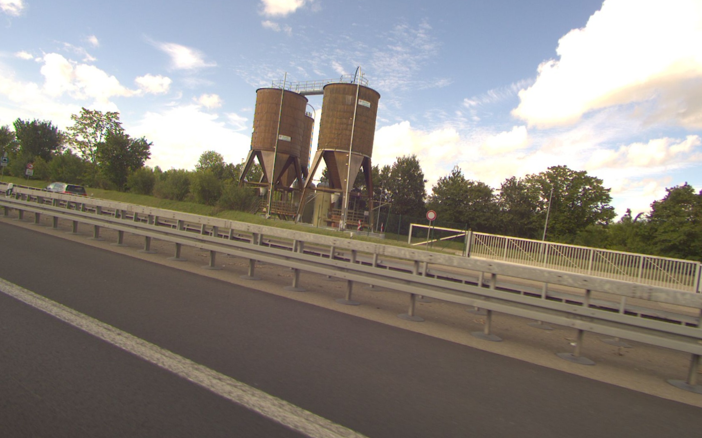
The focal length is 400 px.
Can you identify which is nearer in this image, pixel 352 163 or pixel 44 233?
pixel 44 233

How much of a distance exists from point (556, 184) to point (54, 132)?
6743cm

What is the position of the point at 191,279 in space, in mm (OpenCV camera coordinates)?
(-3167, 1168, 8093)

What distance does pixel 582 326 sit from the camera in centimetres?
548

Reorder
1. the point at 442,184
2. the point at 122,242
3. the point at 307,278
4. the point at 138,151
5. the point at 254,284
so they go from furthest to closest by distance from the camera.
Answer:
the point at 442,184 → the point at 138,151 → the point at 122,242 → the point at 307,278 → the point at 254,284

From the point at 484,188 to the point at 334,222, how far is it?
62.2 feet

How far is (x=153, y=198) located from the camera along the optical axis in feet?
142

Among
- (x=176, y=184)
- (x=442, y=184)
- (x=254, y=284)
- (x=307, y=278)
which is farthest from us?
(x=442, y=184)

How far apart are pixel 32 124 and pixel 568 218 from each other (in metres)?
72.4

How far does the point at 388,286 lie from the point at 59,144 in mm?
57850

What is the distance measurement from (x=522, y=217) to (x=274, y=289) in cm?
4533

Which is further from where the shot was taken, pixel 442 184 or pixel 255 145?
pixel 442 184

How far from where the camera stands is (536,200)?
45.2 metres

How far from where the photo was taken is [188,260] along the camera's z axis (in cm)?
1100

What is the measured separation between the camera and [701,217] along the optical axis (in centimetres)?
3514

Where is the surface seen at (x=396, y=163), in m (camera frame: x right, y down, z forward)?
(6.81, -7.95, 60.19)

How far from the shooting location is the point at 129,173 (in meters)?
45.6

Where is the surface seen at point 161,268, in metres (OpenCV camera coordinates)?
(-4.21, 1.06, 9.06)

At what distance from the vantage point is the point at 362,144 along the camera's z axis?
1701 inches

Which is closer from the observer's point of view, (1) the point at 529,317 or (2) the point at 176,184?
(1) the point at 529,317

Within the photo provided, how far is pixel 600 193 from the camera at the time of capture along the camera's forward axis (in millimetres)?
41894

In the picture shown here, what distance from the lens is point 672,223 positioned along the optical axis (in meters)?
36.3

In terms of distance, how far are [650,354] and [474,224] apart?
46268 mm
